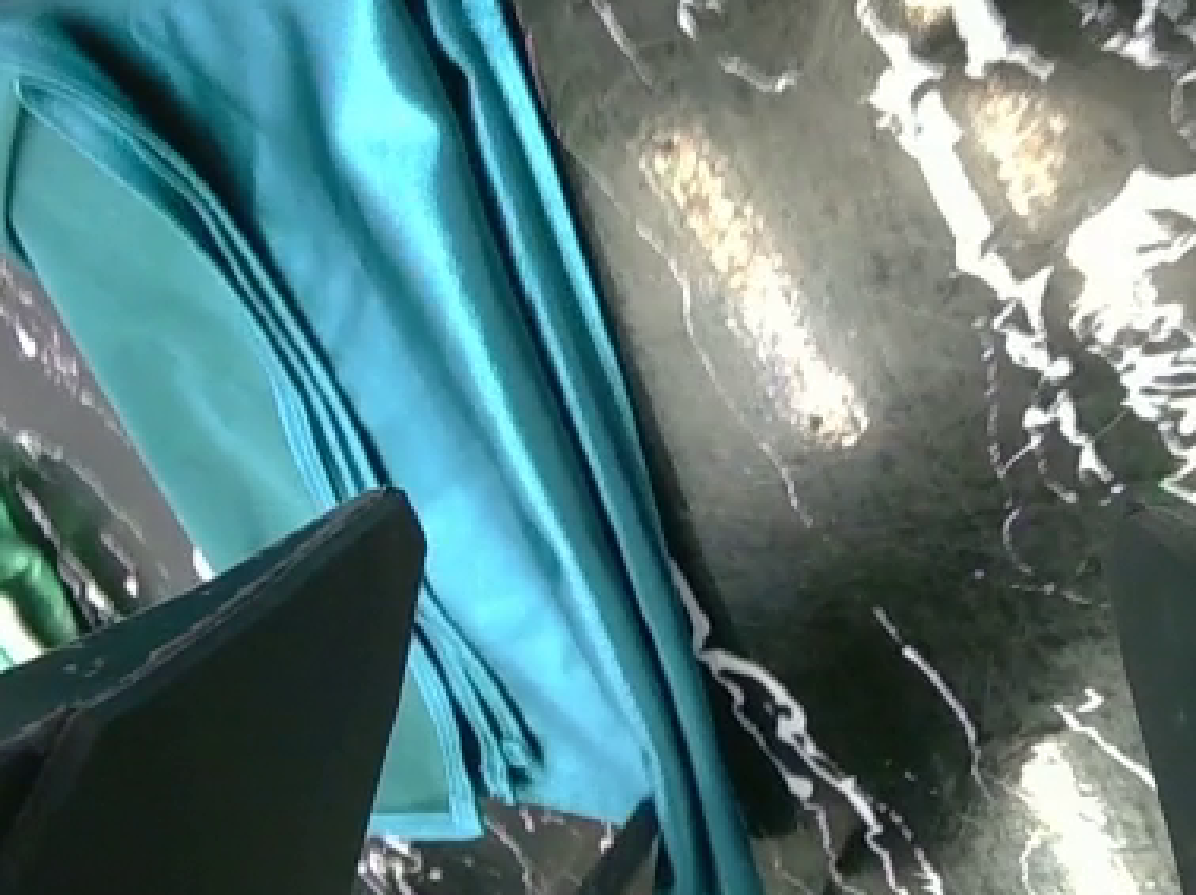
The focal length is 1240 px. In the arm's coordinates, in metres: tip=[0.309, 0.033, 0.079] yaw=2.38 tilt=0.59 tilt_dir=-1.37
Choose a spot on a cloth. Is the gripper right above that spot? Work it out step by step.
Cloth: at (264, 166)
Spot straight below the gripper: (960, 290)
Offset right in the image ~ -0.154 m
Offset up in the image ~ -0.005 m, ignoring height (the point only appears above the landing spot because of the viewpoint)
Image right, in the arm's axes = (cos(yaw), sin(yaw)) = (cos(2.38), sin(2.38)) = (-0.724, 0.690)
Image up, in the arm's axes = (-sin(yaw), cos(yaw)) = (-0.690, -0.724)
Move = offset right * image right + offset up * image up = -0.154 * (-0.724, 0.690) + (-0.005) * (-0.690, -0.724) = (0.115, -0.103) m
Target = tip + move = (0.309, 0.033) + (0.115, -0.103) = (0.424, -0.070) m
Distance to move = sqrt(0.115**2 + (-0.103)**2) = 0.154 m
Lined up (within 0.02 m)? 0.154 >= 0.02, so no
